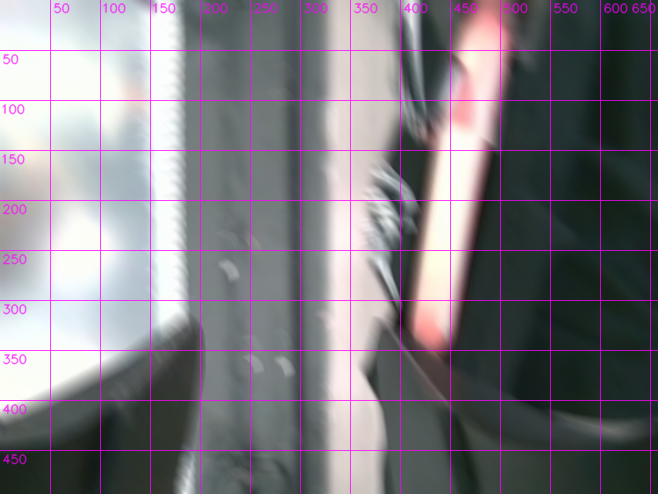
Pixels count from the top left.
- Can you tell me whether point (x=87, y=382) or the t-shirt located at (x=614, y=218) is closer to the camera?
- point (x=87, y=382)
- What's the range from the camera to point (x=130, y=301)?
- 19.1 inches
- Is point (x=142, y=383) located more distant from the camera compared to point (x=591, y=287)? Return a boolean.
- false
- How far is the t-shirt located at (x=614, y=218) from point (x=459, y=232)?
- 11.8 inches
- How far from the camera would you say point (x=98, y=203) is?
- 19.2 inches
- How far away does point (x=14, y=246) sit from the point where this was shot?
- 20.0 inches
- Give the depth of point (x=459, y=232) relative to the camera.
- 5.5 inches
